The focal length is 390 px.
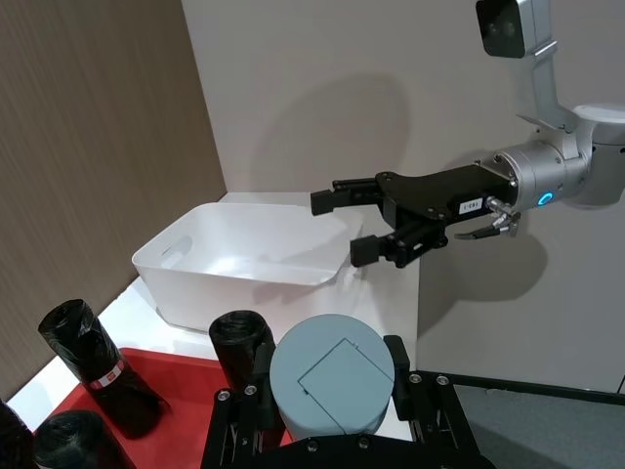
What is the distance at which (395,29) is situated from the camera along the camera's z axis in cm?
74.4

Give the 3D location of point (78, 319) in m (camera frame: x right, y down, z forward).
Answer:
(-0.213, 0.081, 0.343)

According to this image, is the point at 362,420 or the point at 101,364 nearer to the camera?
the point at 362,420

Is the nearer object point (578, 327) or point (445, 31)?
point (445, 31)

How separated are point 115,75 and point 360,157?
0.511 metres

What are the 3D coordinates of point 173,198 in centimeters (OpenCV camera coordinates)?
(-29.2, -6.3, 79.3)

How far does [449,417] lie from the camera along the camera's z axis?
0.142 m

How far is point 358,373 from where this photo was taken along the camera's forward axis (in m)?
0.155

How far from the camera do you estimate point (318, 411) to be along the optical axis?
0.490 ft

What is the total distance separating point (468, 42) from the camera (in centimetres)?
73.0

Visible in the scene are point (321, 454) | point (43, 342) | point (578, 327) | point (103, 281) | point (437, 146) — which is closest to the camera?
point (321, 454)

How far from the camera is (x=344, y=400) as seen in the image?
0.495ft

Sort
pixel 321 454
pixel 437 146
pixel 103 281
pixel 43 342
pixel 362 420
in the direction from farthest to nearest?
pixel 437 146, pixel 103 281, pixel 43 342, pixel 362 420, pixel 321 454

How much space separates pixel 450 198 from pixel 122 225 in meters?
0.573

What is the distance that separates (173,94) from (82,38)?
0.729 ft

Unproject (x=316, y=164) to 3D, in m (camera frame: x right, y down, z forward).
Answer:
(0.005, -0.153, 0.913)

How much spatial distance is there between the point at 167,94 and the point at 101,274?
0.379 metres

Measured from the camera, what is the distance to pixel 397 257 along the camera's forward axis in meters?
0.248

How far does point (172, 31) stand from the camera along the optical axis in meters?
0.778

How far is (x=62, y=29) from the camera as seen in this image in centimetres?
54.2

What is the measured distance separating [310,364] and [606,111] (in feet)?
1.091

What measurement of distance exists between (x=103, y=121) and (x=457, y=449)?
2.198ft
